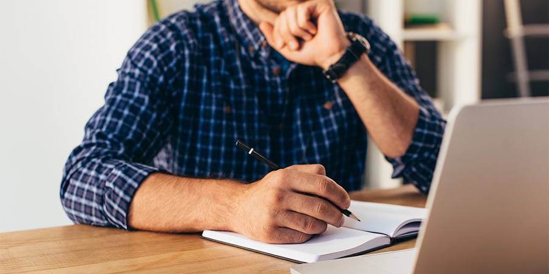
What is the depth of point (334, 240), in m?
0.792
